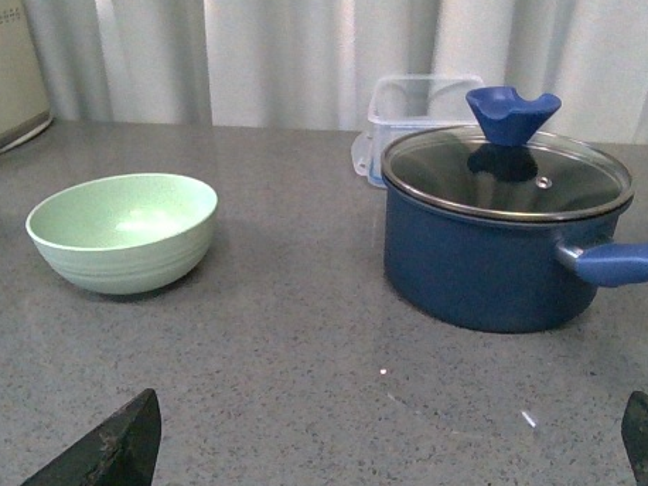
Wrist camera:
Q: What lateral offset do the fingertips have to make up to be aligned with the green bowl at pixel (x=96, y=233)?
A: left 20.3 centimetres
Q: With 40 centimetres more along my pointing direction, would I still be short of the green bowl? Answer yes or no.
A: no
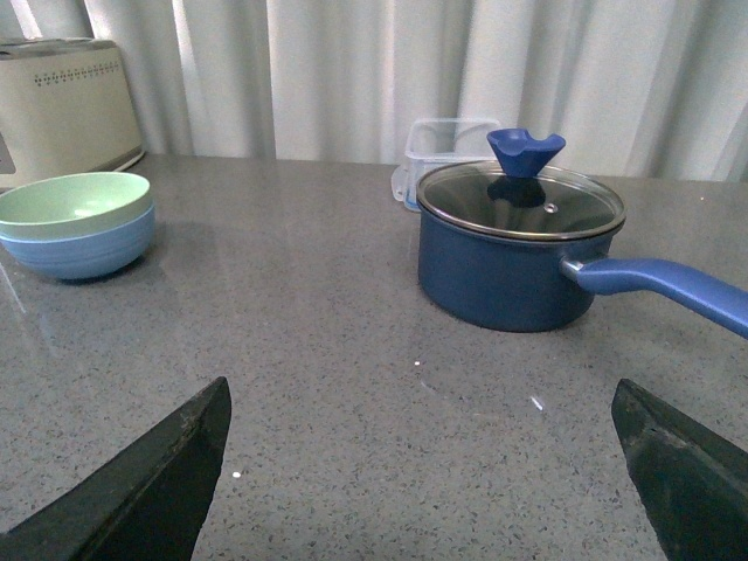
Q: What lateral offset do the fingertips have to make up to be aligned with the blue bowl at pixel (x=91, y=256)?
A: left 26.2 centimetres
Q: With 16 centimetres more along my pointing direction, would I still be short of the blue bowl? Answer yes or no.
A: yes
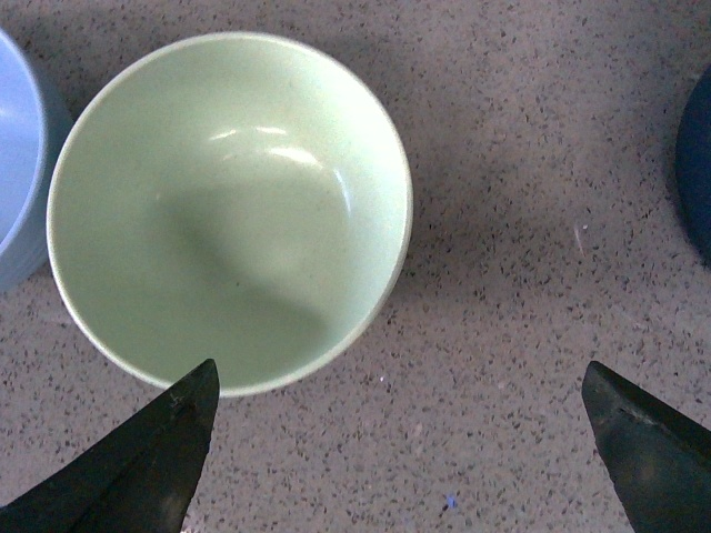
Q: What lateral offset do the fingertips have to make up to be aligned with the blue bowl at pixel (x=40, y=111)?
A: left 12.5 centimetres
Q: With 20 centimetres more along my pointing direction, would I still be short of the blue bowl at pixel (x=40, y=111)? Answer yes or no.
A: no
